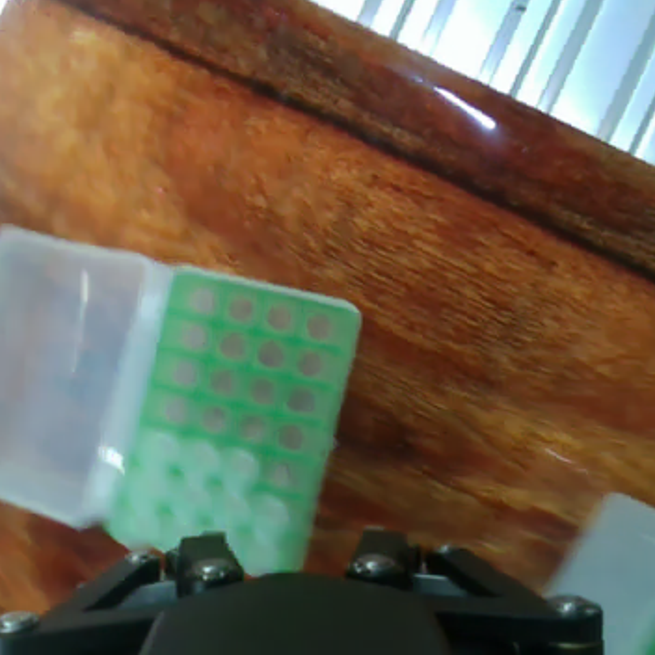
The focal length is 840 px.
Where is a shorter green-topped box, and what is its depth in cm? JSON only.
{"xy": [144, 412], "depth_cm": 36.4}
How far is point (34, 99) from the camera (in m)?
0.501
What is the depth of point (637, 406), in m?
0.506
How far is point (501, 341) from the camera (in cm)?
50.6
